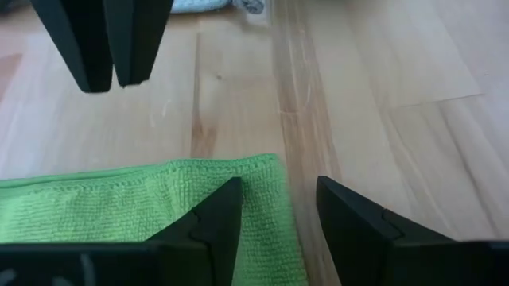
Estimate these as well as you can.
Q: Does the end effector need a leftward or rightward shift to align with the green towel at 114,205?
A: left
